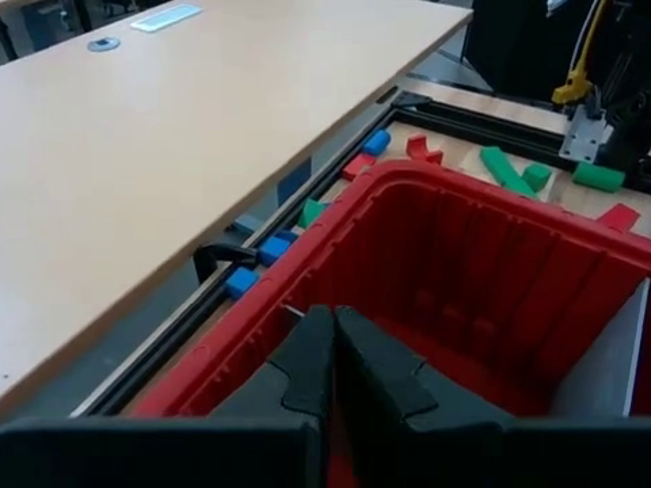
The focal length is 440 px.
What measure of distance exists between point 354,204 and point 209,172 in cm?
34.6

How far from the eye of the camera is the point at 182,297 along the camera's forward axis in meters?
0.538

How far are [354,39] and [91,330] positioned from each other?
830 millimetres

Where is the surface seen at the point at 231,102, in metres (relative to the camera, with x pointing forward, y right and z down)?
(0.782, -0.171, -0.255)

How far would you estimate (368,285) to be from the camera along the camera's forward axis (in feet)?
1.366

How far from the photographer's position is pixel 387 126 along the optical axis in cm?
80.8

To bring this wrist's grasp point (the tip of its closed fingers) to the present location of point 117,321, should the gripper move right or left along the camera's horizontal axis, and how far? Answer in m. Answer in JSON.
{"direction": "left", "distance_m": 0.235}

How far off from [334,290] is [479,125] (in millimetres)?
582

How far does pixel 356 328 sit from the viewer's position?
0.090 meters

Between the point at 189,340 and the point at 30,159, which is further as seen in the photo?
the point at 30,159

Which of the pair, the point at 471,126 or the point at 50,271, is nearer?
the point at 50,271

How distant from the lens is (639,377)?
1.221 feet

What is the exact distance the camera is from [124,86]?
82.5 cm

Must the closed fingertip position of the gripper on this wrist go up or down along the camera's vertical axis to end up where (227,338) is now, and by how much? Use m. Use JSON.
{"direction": "down", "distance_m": 0.037}

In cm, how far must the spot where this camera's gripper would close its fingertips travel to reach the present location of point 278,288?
18.8

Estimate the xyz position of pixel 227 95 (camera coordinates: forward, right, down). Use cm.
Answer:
(79.8, -18.2, -27.3)

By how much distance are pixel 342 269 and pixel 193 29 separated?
922mm

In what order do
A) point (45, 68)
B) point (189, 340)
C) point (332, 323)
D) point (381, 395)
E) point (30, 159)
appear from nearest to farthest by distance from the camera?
point (381, 395) < point (332, 323) < point (189, 340) < point (30, 159) < point (45, 68)

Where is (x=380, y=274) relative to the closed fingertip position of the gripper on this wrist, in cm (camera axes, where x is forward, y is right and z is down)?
(32.0, 5.1, 1.0)

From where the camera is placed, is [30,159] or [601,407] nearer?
[601,407]

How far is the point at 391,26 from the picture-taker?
3.444 feet

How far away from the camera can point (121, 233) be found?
54.2 cm

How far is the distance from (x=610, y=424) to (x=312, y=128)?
0.723 meters

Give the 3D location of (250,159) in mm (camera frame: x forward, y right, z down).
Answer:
(662, -115, -128)

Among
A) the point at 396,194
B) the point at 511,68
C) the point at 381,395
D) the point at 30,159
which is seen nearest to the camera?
the point at 381,395

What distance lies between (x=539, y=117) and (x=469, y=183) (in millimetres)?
570

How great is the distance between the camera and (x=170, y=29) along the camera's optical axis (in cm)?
103.1
